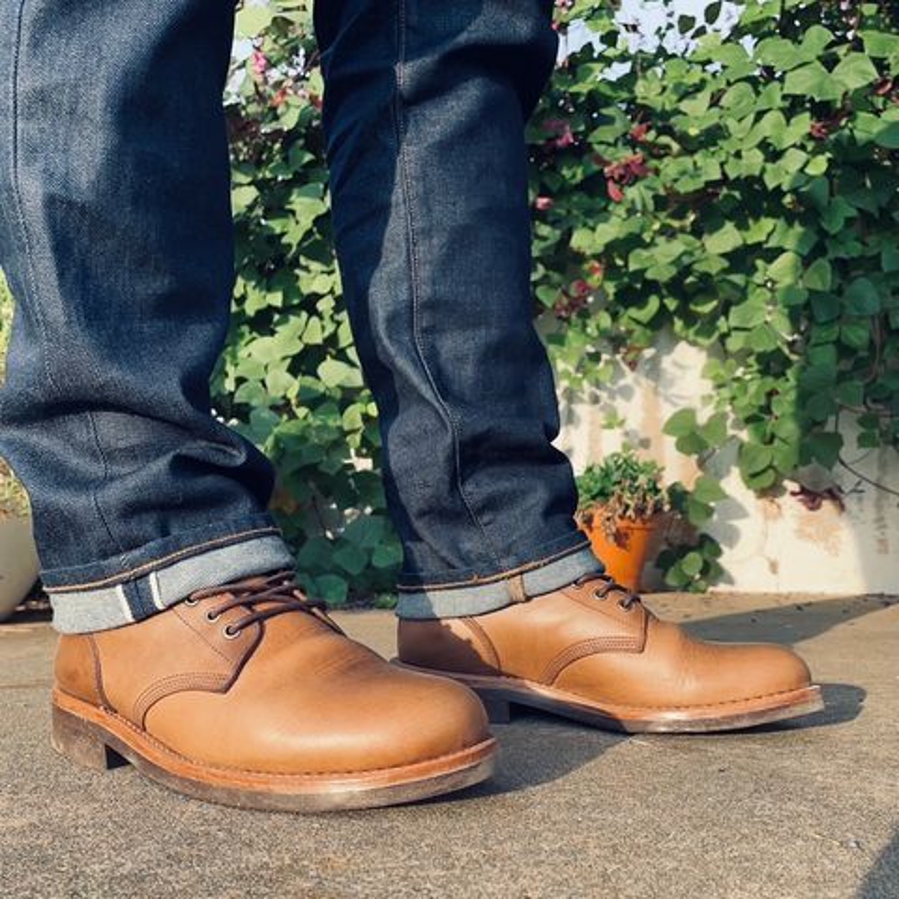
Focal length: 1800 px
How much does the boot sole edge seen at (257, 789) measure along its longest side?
10.5 in
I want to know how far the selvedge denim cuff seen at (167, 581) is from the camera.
45.2 in
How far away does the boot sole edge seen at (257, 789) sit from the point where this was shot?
43.1 in
